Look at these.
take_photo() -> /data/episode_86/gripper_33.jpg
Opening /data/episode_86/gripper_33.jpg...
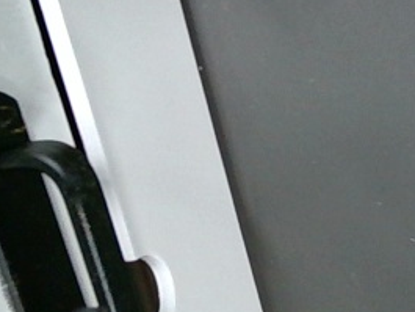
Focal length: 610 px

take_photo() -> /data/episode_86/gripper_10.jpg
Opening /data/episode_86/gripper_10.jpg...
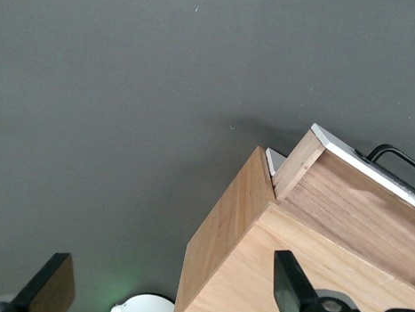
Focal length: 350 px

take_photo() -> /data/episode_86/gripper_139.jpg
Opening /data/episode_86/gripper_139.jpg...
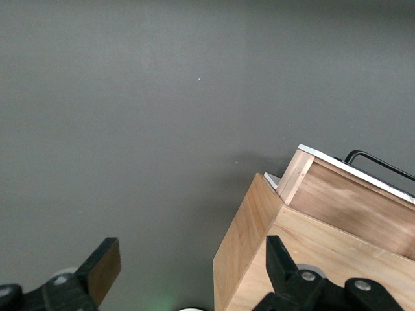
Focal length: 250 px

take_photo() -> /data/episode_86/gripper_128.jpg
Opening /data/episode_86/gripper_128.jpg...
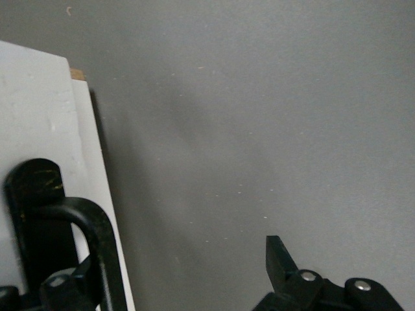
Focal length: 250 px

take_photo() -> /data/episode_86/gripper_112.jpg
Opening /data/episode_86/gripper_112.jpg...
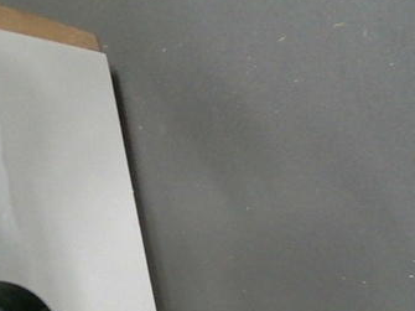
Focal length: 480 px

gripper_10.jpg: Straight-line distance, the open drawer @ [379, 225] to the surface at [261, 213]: 0.202 m.
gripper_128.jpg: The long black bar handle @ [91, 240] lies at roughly 0.125 m from the camera.
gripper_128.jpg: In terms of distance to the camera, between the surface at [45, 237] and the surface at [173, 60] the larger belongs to the surface at [173, 60].
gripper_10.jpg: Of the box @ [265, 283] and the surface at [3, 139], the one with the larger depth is the surface at [3, 139].
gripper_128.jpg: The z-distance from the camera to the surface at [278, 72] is 0.247 m.
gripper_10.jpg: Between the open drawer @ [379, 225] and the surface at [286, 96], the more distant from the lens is the surface at [286, 96].
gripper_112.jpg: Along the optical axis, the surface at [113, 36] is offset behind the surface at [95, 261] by 0.061 m.
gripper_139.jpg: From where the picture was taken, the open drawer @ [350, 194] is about 0.467 m away.
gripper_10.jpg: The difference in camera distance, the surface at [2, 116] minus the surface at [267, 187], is 0.168 m.
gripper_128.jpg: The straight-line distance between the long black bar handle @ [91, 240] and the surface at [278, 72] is 0.217 m.
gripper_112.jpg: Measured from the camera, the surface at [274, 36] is 0.254 m away.
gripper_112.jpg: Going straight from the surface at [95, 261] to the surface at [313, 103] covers 0.134 m.
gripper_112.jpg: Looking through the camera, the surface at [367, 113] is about 0.245 m away.
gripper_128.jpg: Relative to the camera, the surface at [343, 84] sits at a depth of 0.242 m.
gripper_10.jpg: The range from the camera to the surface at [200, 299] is 0.484 m.
